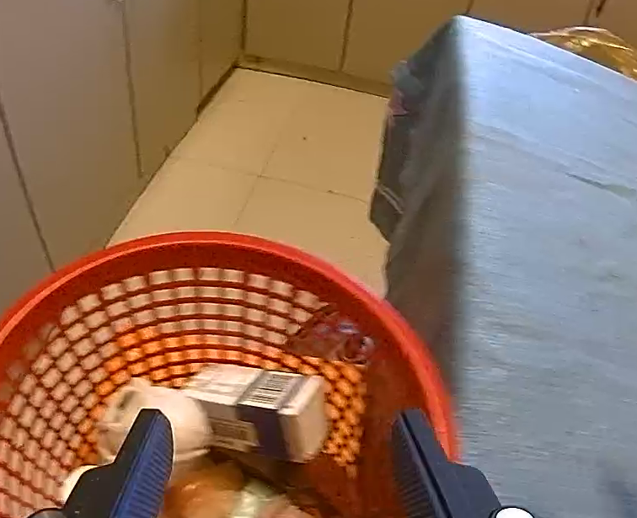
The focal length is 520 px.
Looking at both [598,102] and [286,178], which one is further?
[286,178]

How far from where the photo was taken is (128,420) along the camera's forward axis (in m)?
0.236

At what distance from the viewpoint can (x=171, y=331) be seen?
10.69 inches

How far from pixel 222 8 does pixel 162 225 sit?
0.712m

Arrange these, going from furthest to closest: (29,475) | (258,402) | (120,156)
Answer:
(120,156) > (258,402) > (29,475)

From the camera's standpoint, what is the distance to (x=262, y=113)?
1.609 meters

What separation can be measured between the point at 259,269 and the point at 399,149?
49.4cm

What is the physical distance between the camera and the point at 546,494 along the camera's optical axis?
0.607 feet

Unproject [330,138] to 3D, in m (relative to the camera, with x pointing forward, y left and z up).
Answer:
(1.559, -0.040, 0.369)

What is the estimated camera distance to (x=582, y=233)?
30.3 cm

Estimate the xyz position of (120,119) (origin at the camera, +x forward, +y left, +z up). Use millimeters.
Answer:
(1051, 429, 312)

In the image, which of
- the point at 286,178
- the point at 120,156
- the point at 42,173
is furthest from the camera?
the point at 286,178

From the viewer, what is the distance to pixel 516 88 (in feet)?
1.398

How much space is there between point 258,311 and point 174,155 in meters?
1.255

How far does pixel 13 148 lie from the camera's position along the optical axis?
70.6 cm

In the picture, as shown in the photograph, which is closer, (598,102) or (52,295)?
(52,295)

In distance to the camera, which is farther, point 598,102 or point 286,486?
point 598,102

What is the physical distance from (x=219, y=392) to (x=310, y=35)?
1618 millimetres

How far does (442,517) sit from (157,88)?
1.274 meters

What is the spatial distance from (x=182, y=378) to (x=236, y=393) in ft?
0.123

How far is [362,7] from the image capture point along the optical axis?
1.534 metres

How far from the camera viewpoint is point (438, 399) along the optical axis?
20.1 centimetres

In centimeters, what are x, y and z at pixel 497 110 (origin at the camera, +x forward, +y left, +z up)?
(38.8, -14.5, 12.0)
